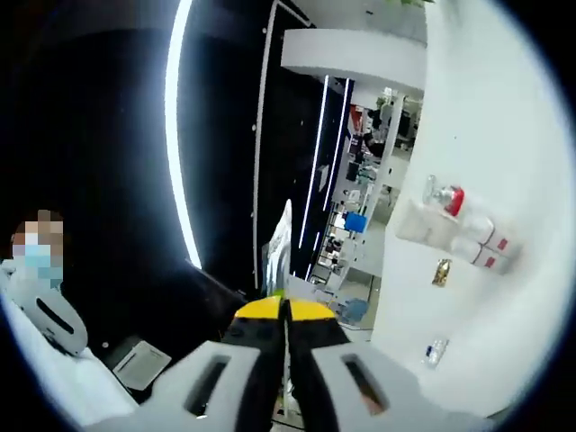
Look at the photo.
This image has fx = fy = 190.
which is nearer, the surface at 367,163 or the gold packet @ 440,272 The gold packet @ 440,272.
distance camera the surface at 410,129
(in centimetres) 226.4 centimetres.
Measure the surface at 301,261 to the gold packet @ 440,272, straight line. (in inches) 229.0 inches.
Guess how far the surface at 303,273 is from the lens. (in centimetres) 614.7 centimetres.
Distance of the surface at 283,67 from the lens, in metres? 2.383 metres.
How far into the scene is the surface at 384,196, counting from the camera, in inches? 137.0 inches.
